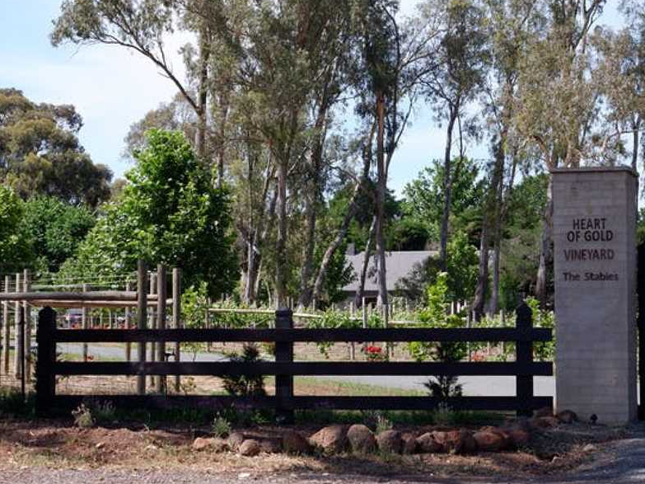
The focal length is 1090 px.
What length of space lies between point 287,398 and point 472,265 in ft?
211

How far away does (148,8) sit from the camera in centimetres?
4882

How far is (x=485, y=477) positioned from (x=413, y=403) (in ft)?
9.54

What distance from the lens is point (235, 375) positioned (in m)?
12.9

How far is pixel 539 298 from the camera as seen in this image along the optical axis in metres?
50.2

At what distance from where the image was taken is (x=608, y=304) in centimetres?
1285

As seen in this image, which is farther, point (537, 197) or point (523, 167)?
point (537, 197)

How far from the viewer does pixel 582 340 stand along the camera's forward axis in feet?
42.3

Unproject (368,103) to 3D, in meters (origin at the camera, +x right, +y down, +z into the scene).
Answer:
(2.31, -6.92, 54.23)

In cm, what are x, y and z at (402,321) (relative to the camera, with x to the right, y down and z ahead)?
(235, 232, 3195)

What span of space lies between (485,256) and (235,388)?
4412 centimetres

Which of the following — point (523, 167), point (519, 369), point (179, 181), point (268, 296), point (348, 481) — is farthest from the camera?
point (268, 296)

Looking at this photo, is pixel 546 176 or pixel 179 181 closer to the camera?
pixel 179 181

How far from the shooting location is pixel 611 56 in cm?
4488

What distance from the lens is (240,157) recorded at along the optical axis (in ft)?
190

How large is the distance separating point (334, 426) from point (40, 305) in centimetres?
1351

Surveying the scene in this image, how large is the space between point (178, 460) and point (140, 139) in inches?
2418

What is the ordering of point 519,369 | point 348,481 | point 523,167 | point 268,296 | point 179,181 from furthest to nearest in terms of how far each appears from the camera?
point 268,296 > point 523,167 > point 179,181 > point 519,369 > point 348,481

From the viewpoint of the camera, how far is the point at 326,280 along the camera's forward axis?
222ft

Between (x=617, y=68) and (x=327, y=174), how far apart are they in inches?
671

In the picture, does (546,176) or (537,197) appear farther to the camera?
(537,197)

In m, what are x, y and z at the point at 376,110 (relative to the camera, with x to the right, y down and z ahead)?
(2.68, -6.56, 54.30)

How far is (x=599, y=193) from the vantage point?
13025mm
